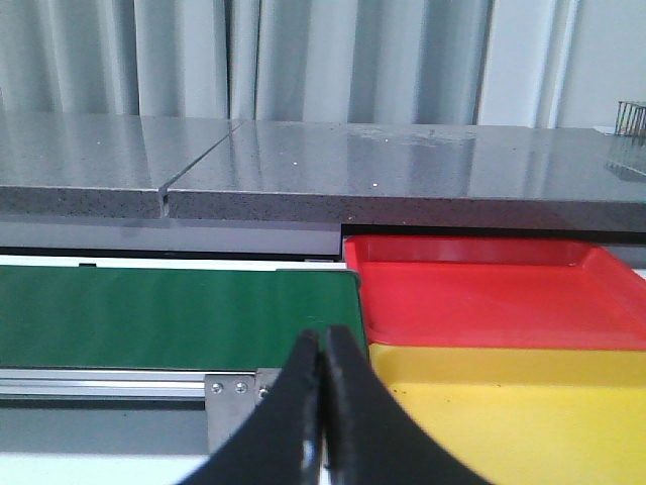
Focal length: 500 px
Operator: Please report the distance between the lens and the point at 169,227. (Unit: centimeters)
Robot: About 64.7 cm.
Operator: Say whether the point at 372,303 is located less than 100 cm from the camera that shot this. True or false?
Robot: True.
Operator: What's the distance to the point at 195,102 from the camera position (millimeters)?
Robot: Approximately 1244 mm.
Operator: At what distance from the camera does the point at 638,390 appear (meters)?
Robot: Around 0.415 m.
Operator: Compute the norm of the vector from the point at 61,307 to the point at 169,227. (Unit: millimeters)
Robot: My estimate is 258 mm.
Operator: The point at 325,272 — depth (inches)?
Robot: Close to 18.3 in.
